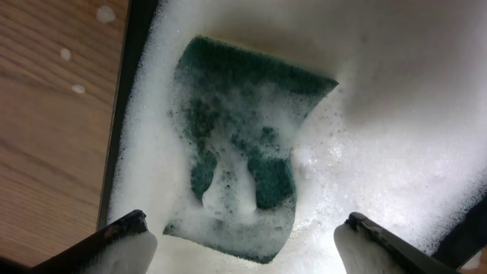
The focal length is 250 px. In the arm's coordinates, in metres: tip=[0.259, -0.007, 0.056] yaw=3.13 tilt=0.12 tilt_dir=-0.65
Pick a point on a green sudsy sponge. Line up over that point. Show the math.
Green sudsy sponge: pixel (240, 144)
Going straight down, the gripper lands at: (250, 178)
Gap right in the picture ≈ -0.005 m
Gap up in the picture ≈ 0.017 m
Picture right, in the arm's axes = (cos(yaw), sin(yaw)) = (cos(3.13), sin(3.13)) = (-1.000, 0.012)
Picture up, in the arm's axes = (-sin(yaw), cos(yaw)) = (-0.012, -1.000)
Move = gap right × picture right + gap up × picture up = -0.005 × (-1.000, 0.012) + 0.017 × (-0.012, -1.000) = (0.005, -0.017) m
Target = tip + move = (0.259, -0.007) + (0.005, -0.017) = (0.264, -0.024) m
Length of the move = √(0.005² + (-0.017)²) = 0.018 m
Lined up already (within 0.02 m)? 0.018 < 0.02, so yes
